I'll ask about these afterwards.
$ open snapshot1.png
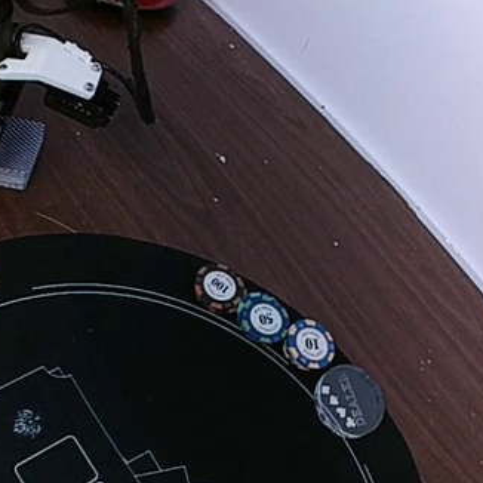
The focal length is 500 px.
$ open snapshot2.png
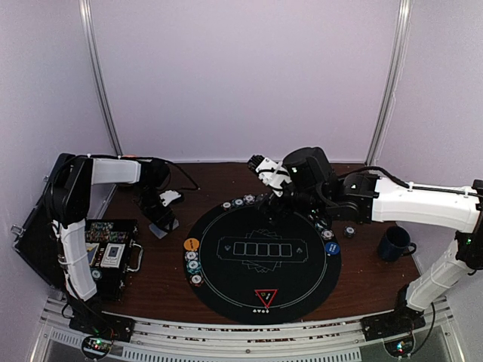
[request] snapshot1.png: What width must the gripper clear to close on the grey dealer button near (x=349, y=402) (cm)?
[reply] About 6.1 centimeters across.
